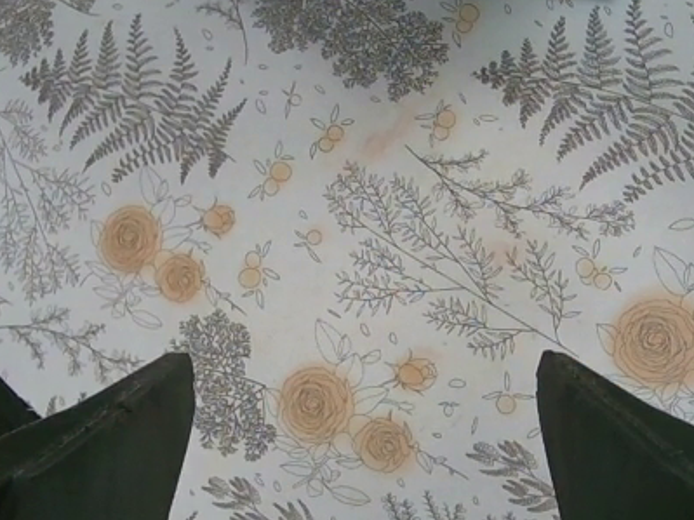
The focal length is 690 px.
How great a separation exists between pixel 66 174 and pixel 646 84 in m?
0.33

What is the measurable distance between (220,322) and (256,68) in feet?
0.48

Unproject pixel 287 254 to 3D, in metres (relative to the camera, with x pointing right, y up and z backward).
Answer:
(-0.032, 0.003, -0.373)

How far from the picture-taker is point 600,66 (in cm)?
34.3

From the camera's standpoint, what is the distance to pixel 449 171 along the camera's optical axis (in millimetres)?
356

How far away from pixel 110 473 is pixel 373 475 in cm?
25.5

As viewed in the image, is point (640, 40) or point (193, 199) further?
point (193, 199)

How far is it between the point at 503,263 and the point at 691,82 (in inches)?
5.01

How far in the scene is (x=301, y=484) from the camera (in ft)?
1.15

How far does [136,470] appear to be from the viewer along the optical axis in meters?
0.11

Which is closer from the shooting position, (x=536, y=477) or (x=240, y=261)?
(x=536, y=477)

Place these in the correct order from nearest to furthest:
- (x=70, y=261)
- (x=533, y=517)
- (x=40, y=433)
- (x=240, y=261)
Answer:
(x=40, y=433) → (x=533, y=517) → (x=240, y=261) → (x=70, y=261)

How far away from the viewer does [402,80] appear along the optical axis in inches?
14.62

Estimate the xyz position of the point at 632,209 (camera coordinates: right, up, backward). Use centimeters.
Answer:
(13.9, 2.4, -32.8)

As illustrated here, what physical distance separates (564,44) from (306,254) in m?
0.17

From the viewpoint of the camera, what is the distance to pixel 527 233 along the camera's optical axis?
1.115 feet

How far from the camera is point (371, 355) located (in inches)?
13.82

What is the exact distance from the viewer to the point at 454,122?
360 mm

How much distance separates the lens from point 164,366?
0.437 feet

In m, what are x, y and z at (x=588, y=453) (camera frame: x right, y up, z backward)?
(0.041, -0.033, -0.113)

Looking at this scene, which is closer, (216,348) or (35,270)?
(216,348)

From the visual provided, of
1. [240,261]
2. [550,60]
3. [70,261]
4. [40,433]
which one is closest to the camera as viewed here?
[40,433]

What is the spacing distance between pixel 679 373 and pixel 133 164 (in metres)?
0.32
